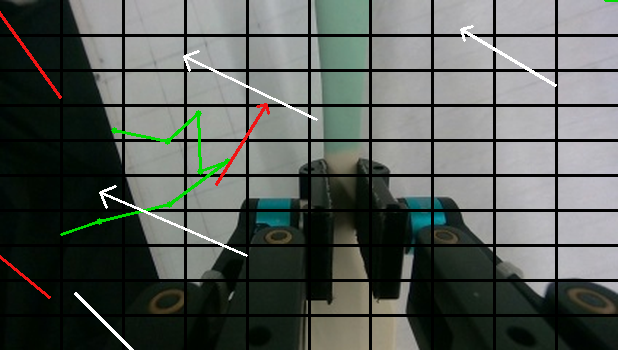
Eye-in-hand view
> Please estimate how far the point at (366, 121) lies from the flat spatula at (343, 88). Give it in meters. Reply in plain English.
It comes to 0.037 meters.
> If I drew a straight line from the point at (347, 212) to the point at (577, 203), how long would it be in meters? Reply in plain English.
Best guess: 0.093 meters.
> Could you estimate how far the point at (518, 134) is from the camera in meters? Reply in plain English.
Roughly 0.123 meters from the viewpoint.
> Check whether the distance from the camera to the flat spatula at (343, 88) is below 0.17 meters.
yes
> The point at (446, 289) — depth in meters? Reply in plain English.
Roughly 0.055 meters from the viewpoint.
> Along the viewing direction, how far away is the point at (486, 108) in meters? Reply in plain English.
Maybe 0.124 meters.
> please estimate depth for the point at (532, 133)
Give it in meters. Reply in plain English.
0.123 meters or so.
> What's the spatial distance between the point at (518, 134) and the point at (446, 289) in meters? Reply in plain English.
About 0.096 meters.
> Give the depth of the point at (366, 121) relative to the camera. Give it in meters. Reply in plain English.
Around 0.127 meters.
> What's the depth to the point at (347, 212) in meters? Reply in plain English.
Estimated at 0.107 meters.
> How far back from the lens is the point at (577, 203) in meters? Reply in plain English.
The depth is 0.122 meters.
